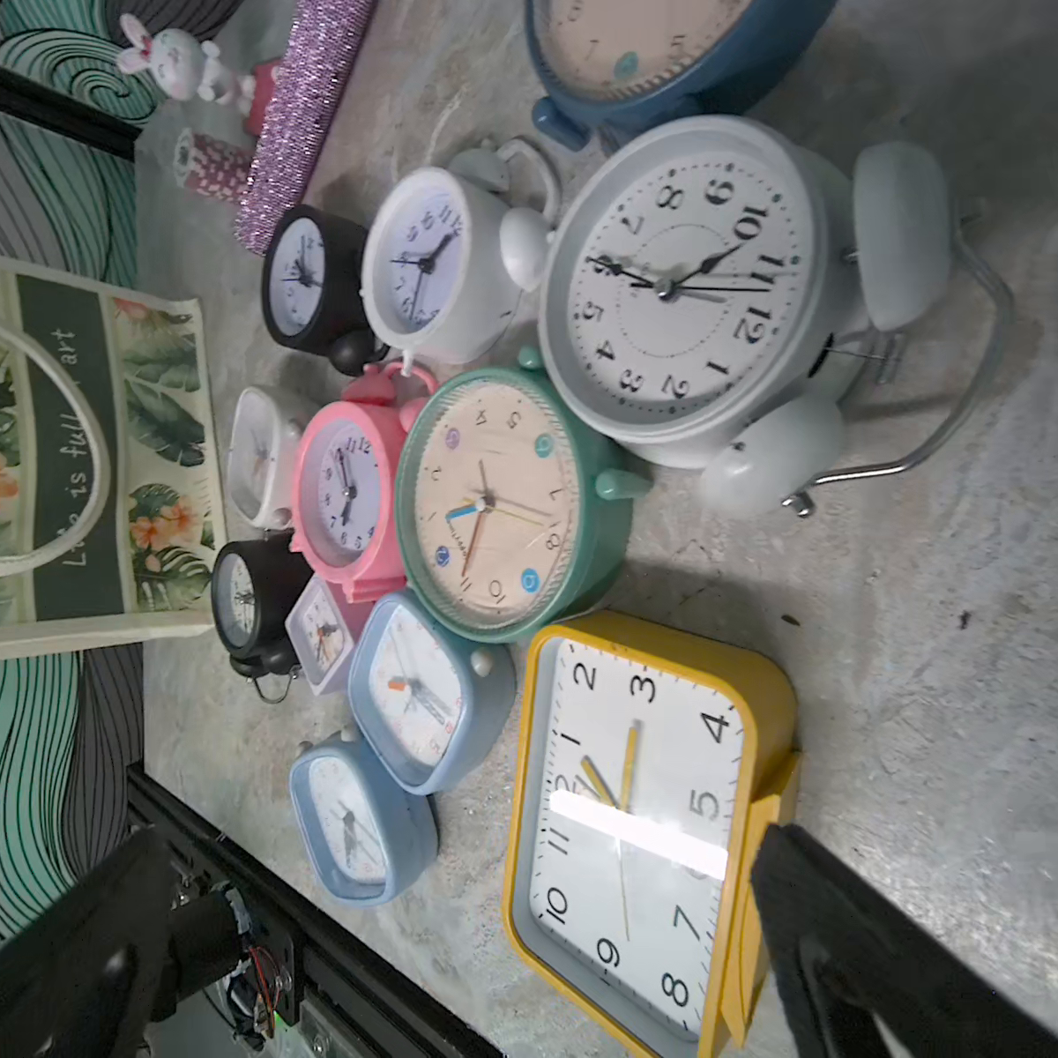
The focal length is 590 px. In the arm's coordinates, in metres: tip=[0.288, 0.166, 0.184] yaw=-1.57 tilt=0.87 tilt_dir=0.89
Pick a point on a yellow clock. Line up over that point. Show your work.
Yellow clock: pixel (659, 714)
Spot straight below the gripper: (757, 694)
Gap right in the image ≈ -0.038 m
Gap up in the image ≈ -0.015 m
Image right, in the arm's axes = (cos(yaw), sin(yaw)) = (cos(-1.57), sin(-1.57)) = (0.001, -1.000)
Image up, in the arm's axes = (-sin(yaw), cos(yaw)) = (1.000, 0.001)
Move = gap right × image right + gap up × image up = -0.038 × (0.001, -1.000) + (-0.015) × (1.000, 0.001) = (-0.015, 0.038) m
New position = tip + move = (0.288, 0.166) + (-0.015, 0.038) = (0.273, 0.204) m
Length of the move = √((-0.015)² + 0.038²) = 0.041 m
Lined up already (within 0.02 m)? 0.041 ≥ 0.02, so no
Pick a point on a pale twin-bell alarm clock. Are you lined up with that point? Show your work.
Pale twin-bell alarm clock: pixel (452, 255)
Spot straight below the gripper: (757, 694)
Gap right in the image ≈ -0.140 m
Gap up in the image ≈ 0.186 m
Image right, in the arm's axes = (cos(yaw), sin(yaw)) = (cos(-1.57), sin(-1.57)) = (0.001, -1.000)
Image up, in the arm's axes = (-sin(yaw), cos(yaw)) = (1.000, 0.001)
Move = gap right × image right + gap up × image up = -0.140 × (0.001, -1.000) + 0.186 × (1.000, 0.001) = (0.186, 0.140) m
New position = tip + move = (0.288, 0.166) + (0.186, 0.140) = (0.474, 0.306) m
Length of the move = √(0.186² + 0.140²) = 0.233 m
Lined up (within 0.02 m)? 0.233 ≥ 0.02, so no
